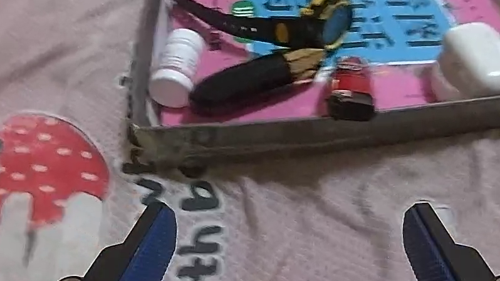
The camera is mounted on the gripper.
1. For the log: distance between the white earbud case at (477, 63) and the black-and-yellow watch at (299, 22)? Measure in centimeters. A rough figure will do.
That's roughly 11 cm.
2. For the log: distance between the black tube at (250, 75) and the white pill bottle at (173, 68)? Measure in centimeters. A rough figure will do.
That's roughly 4 cm.
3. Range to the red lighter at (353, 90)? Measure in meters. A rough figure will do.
Roughly 0.19 m from the viewpoint.
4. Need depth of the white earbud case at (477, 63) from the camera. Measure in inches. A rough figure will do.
Roughly 8 in from the viewpoint.
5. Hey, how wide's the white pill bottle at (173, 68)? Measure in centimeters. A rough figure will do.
About 2 cm.
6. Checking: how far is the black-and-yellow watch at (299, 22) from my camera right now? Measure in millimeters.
Roughly 238 mm from the viewpoint.
